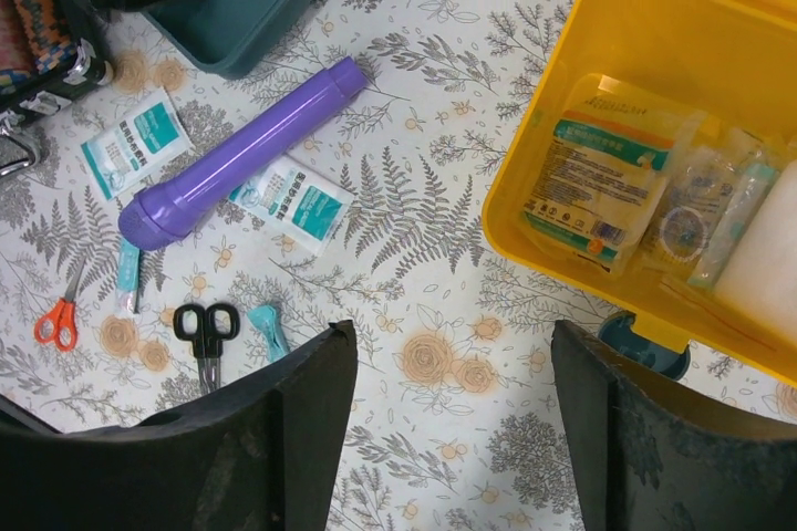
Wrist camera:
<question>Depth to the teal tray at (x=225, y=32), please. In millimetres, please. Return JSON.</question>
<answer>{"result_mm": 404}</answer>
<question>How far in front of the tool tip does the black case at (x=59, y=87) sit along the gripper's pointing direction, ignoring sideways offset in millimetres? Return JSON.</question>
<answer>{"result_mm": 291}</answer>
